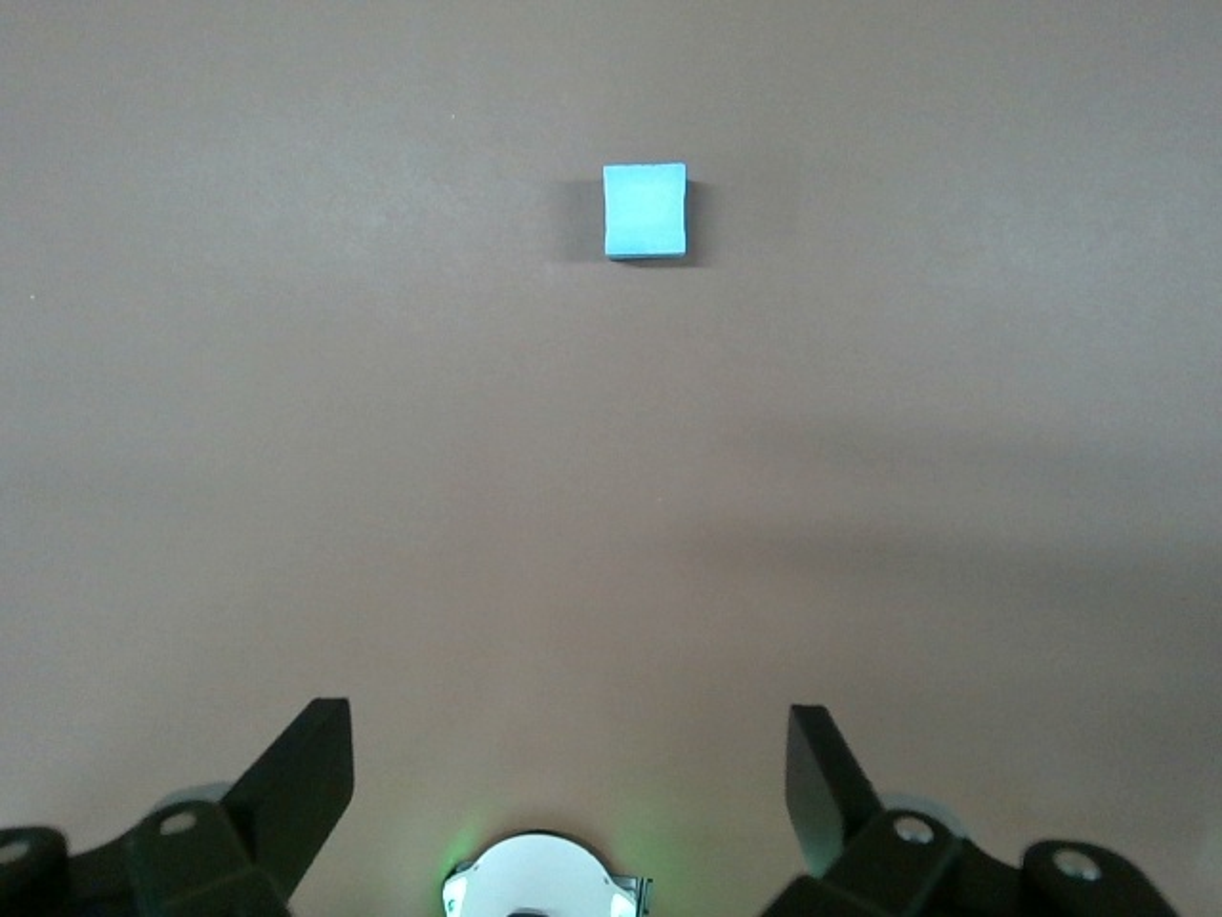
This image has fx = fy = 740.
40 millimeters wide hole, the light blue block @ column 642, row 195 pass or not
nope
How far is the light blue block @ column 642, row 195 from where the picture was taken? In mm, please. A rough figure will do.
526 millimeters
